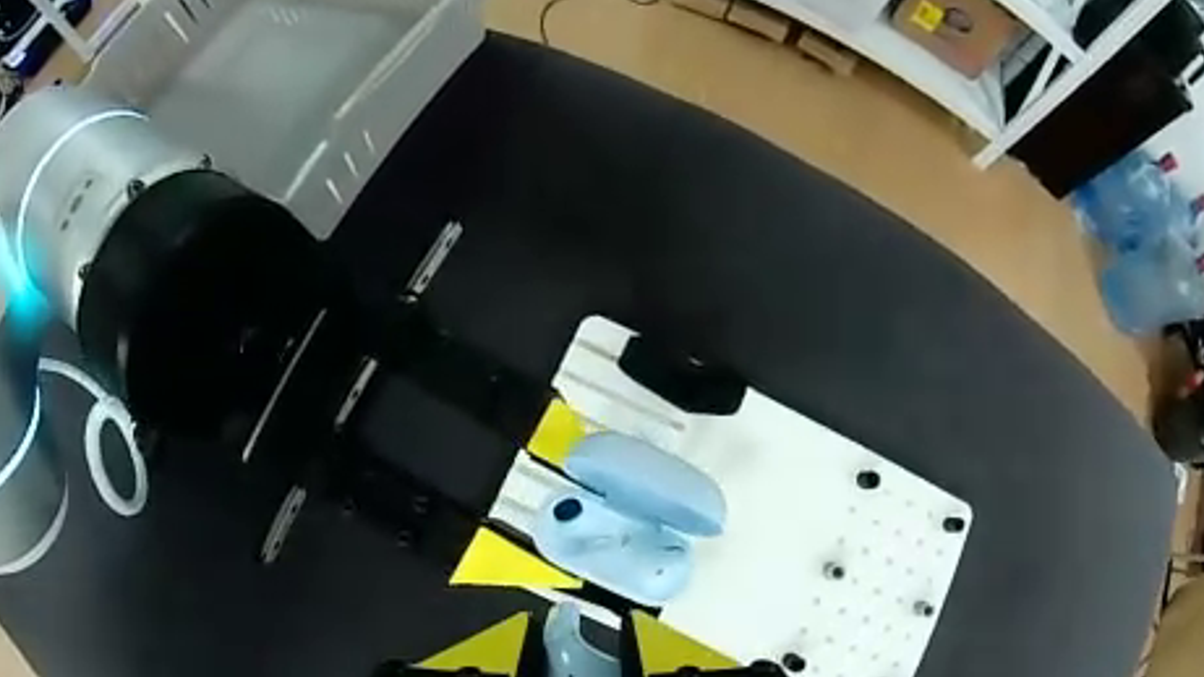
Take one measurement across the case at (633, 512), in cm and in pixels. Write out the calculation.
Physical span ≈ 4.2 cm
Endpoints: (598, 583), (665, 450)
Span in pixels = √((665 - 598)² + (583 - 450)²) = 149 px
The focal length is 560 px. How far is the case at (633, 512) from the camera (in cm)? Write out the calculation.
Depth = focal length × physical span / span in pixels = 560 × 4.2 / 149 = 15.8 cm
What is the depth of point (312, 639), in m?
0.283
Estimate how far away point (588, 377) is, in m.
0.312
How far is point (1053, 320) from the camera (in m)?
1.209
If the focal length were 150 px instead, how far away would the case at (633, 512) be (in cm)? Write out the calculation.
Depth = focal length × physical span / span in pixels = 150 × 4.2 / 149 = 4.2 cm
